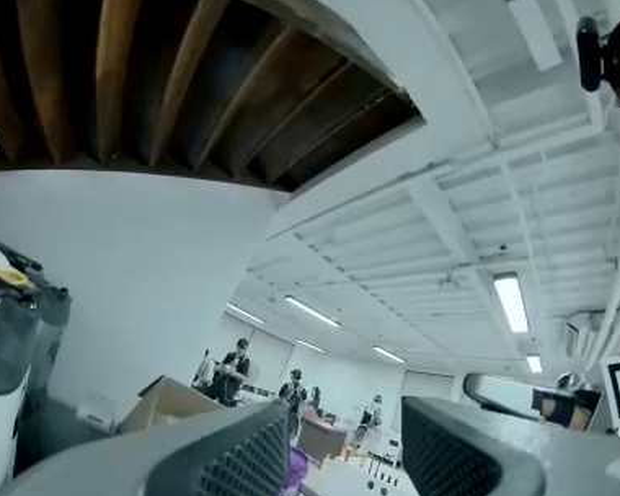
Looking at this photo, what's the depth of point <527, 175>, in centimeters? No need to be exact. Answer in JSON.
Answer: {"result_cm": 119}
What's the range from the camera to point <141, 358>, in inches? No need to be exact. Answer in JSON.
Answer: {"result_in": 50}
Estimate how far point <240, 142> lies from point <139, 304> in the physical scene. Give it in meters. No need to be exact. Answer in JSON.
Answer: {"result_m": 1.12}
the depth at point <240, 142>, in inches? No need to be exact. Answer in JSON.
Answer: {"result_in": 57}
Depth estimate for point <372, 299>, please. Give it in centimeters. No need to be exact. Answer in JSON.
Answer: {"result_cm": 352}
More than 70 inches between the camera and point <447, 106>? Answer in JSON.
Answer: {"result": false}
